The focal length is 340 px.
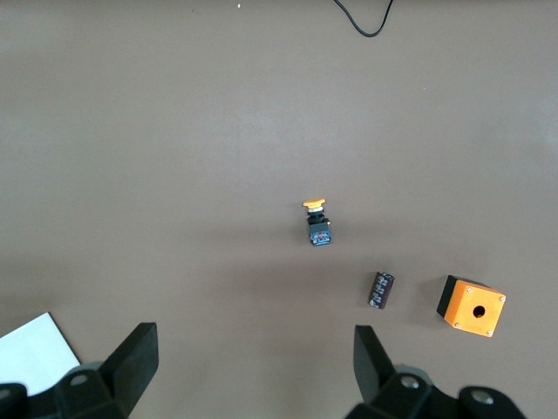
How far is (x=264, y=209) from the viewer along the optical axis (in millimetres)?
616

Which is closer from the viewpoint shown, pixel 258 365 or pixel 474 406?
pixel 474 406

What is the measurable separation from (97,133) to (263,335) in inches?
19.01

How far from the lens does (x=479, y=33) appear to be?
57.5 cm

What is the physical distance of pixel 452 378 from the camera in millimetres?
654

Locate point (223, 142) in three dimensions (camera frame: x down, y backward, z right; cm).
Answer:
(-12.1, -60.2, -10.3)

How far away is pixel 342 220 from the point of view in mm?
617

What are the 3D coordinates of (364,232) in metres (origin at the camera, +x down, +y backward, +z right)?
(0.040, -0.620, 0.154)

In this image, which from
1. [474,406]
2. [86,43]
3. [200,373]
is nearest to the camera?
[474,406]

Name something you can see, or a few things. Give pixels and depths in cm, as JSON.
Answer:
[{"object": "yellow-capped button", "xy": [316, 223], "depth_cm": 59.2}, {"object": "orange box", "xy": [472, 306], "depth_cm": 56.9}]

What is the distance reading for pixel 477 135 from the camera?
0.596 meters

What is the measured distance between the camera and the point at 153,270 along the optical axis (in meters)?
0.633

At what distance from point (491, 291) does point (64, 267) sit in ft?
2.544

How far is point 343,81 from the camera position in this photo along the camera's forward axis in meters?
0.587

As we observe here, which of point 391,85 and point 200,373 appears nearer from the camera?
point 391,85

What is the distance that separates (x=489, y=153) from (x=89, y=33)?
737mm

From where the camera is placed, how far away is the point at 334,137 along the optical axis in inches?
23.60

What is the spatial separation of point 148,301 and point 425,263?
0.526m
